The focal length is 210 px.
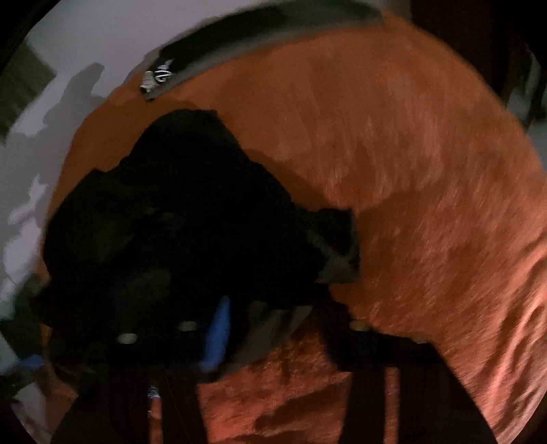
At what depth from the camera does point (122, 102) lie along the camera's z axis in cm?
36.7

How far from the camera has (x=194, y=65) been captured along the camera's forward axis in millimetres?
257
